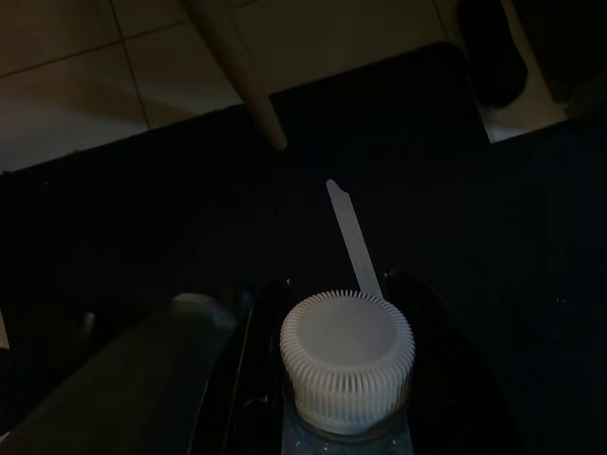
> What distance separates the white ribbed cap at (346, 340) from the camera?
Somewhere near 7.2 centimeters.
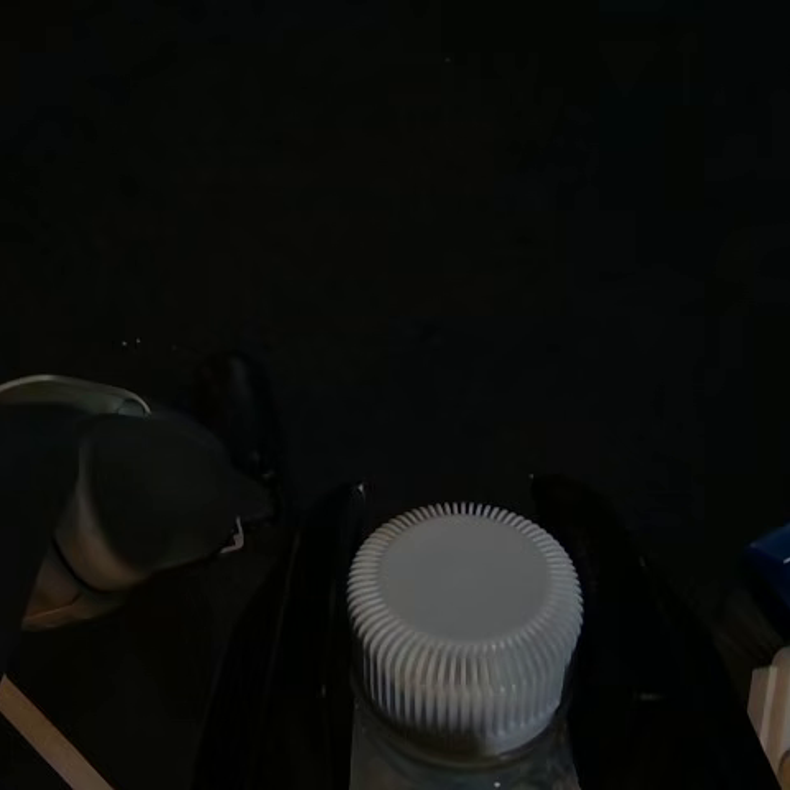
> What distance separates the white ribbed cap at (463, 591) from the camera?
Somewhere near 7.1 centimeters.
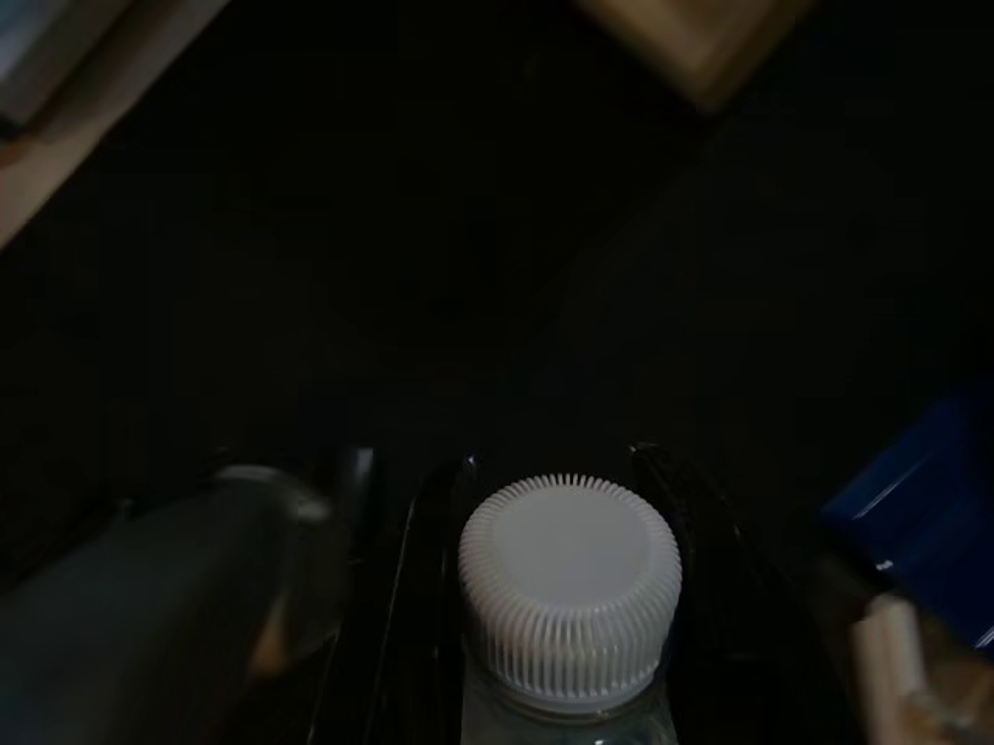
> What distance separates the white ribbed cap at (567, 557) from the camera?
Somewhere near 7.1 centimeters.
